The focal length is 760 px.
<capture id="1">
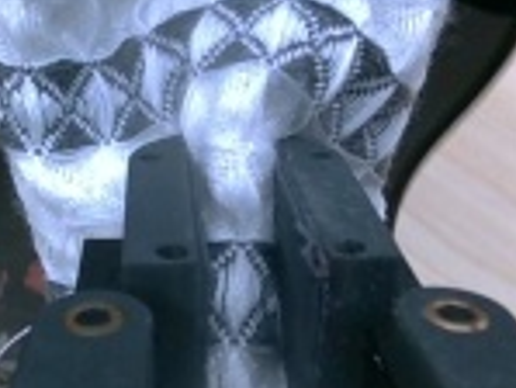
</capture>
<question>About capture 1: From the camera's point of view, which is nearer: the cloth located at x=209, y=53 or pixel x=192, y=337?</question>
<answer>It looks like pixel x=192, y=337 is nearer.</answer>
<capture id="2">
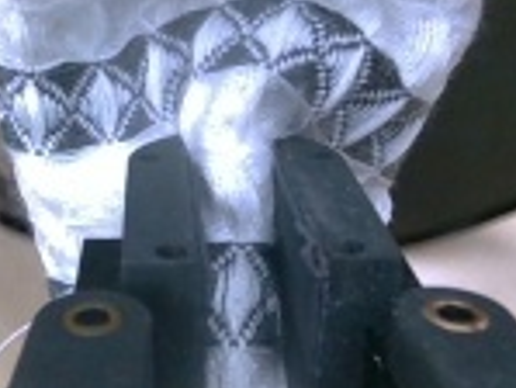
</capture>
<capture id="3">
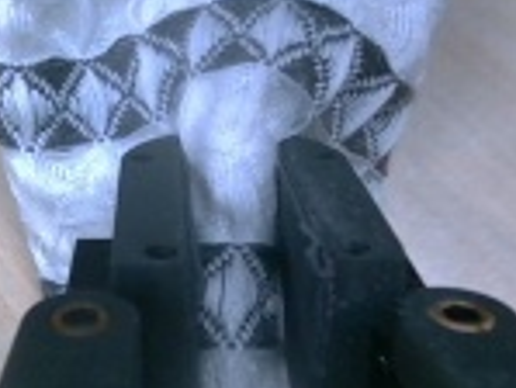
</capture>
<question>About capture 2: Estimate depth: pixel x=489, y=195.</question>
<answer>About 188 mm from the camera.</answer>
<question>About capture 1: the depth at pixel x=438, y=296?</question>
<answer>Close to 77 mm.</answer>
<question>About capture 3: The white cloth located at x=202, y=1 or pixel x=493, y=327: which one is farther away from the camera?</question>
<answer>It's the white cloth located at x=202, y=1.</answer>
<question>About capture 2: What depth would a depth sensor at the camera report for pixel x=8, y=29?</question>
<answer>Roughly 95 mm.</answer>
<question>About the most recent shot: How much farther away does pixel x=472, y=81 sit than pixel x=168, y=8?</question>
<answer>Pixel x=472, y=81 is farther by 46 mm.</answer>
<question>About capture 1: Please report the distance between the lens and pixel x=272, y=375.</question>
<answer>Somewhere near 94 mm.</answer>
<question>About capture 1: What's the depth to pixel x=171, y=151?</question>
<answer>I'd say 97 mm.</answer>
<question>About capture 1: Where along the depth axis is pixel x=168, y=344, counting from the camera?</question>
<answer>The depth is 79 mm.</answer>
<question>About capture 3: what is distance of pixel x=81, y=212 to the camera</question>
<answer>I'd say 95 mm.</answer>
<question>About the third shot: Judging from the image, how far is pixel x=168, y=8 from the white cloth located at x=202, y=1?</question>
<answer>About 5 mm apart.</answer>
